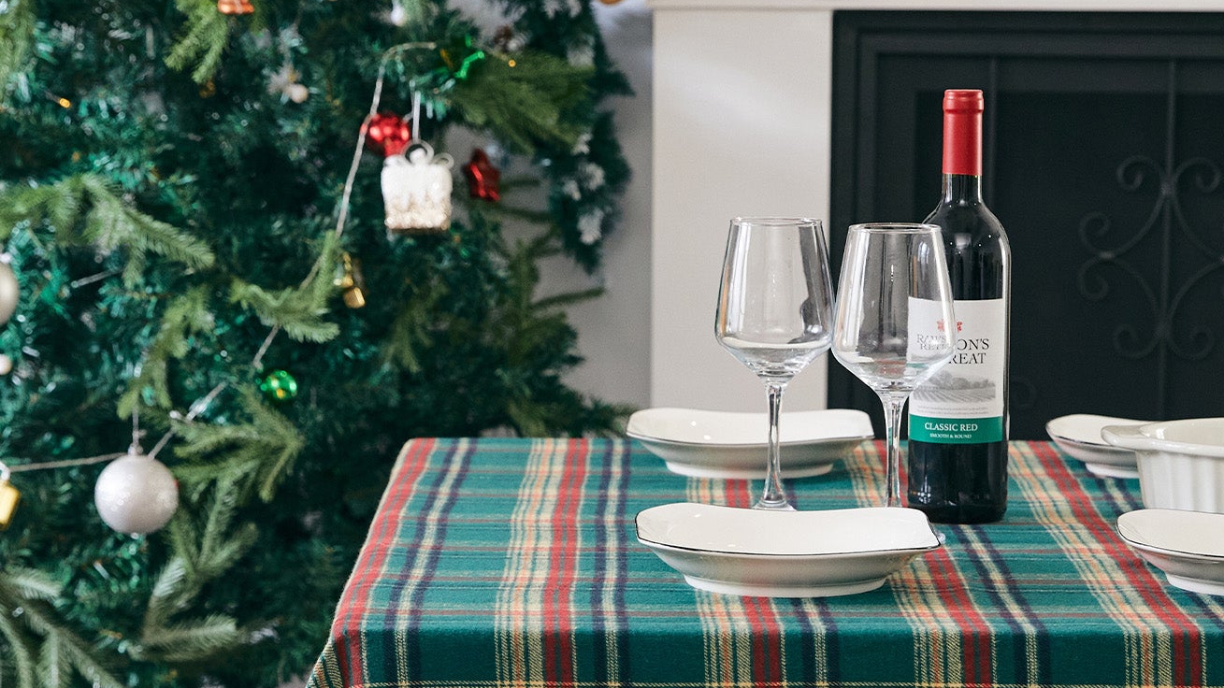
The white shallow bowl near (784, 548) appears at a camera distance of 1.85 metres.
Ranking pixel (1197, 394) and the wine glass near (774, 310) by depth, the farther comes out as pixel (1197, 394).
Comparing the wine bottle with pixel (746, 7), the object at greater depth is pixel (746, 7).
The camera is separated from pixel (326, 156) by 2.96 metres.
Seen from the camera, pixel (1202, 348) lies at a depth of 3.55 metres.
In the real scene, the wine bottle near (982, 346) and the white shallow bowl near (784, 548) are separated by 0.22 metres, point to point.
The segment joining the wine glass near (774, 310) and pixel (746, 7) has a length of 1.52 metres.
The segment joining pixel (326, 156) and pixel (1202, 348) has a length of 1.19 metres.
